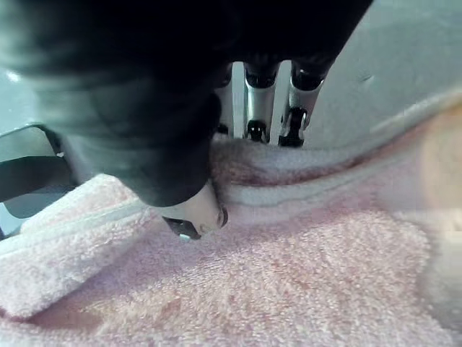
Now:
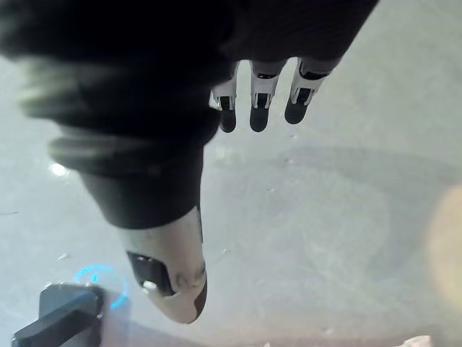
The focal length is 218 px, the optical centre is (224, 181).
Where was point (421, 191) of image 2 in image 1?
out of view
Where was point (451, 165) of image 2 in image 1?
out of view
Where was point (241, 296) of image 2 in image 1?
hidden
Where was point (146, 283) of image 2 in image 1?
on the gripper
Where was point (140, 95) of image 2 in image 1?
on the gripper
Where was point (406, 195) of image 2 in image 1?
out of view
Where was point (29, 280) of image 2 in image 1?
out of view
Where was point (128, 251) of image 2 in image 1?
on the gripper
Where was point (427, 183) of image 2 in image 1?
out of view
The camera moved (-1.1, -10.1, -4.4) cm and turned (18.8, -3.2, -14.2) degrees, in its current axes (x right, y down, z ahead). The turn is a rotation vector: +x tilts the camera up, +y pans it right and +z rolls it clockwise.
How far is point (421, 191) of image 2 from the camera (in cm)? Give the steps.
Match in image 1: out of view, so can't triangulate
Depth by eye ≈ 20.3 cm
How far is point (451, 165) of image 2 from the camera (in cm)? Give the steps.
Match in image 1: out of view, so can't triangulate
Depth by eye ≈ 20.4 cm
